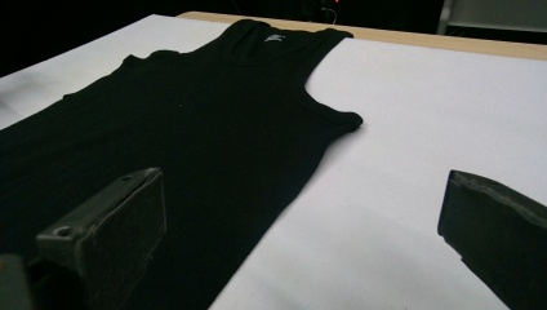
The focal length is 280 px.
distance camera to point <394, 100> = 28.1 centimeters.
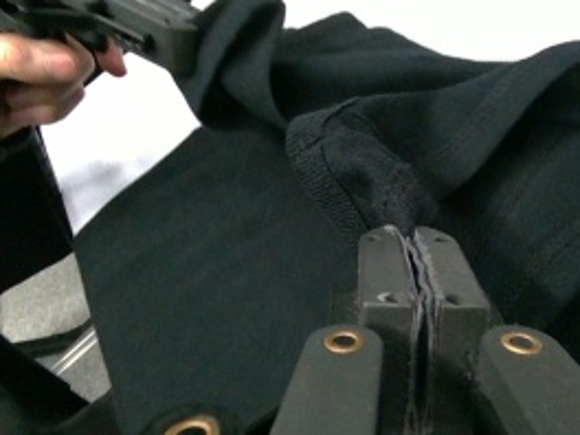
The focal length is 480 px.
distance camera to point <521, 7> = 24.4 centimeters.
